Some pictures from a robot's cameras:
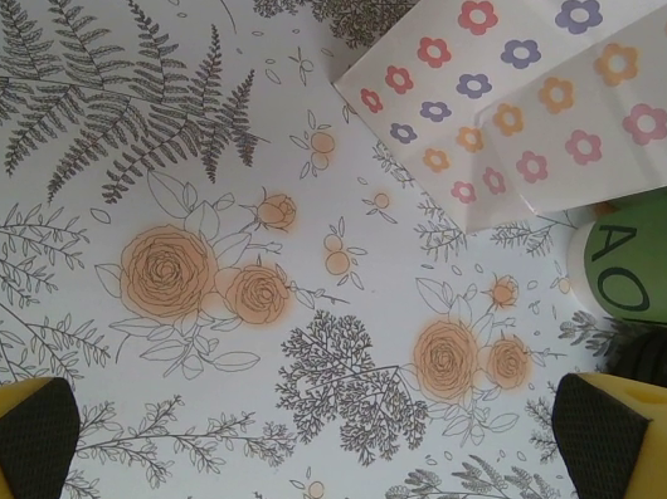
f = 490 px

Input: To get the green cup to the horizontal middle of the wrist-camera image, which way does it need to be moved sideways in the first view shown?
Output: left
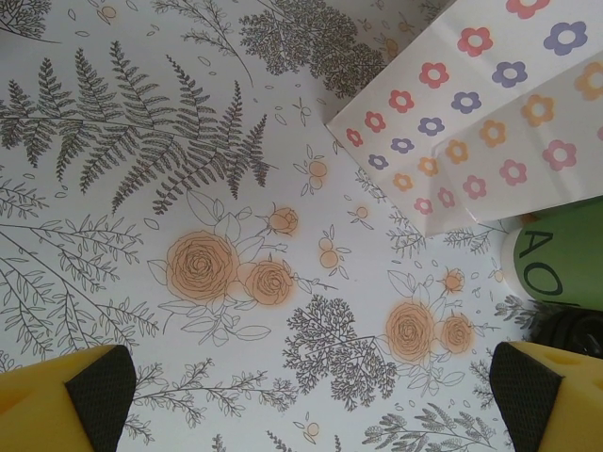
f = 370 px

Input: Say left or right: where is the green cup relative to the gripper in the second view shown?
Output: right
